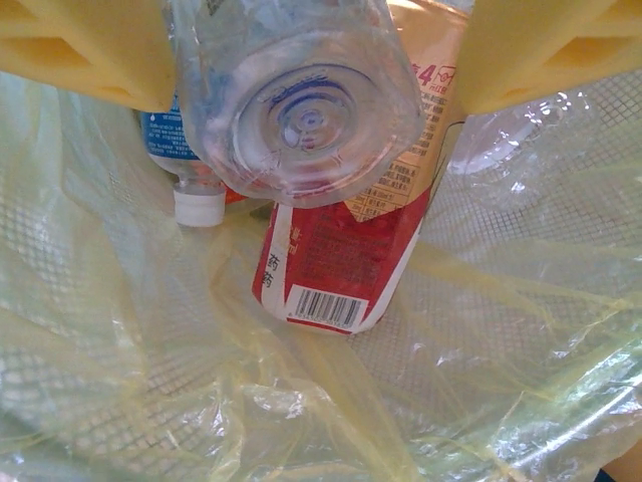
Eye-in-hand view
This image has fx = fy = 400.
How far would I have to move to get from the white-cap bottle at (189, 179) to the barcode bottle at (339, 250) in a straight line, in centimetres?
12.2 cm

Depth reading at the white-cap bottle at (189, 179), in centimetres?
23.7 cm

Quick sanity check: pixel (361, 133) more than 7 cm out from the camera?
Yes

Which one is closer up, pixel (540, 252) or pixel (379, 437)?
Pixel (379, 437)

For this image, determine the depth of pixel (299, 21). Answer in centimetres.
8.8 cm

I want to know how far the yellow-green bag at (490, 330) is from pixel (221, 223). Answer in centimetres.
16.8 cm

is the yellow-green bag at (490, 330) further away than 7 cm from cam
Yes

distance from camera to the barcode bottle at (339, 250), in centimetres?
16.1 cm

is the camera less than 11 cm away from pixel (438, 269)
No

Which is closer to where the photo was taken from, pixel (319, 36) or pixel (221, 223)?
Pixel (319, 36)

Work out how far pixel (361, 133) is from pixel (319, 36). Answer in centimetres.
2.7 cm

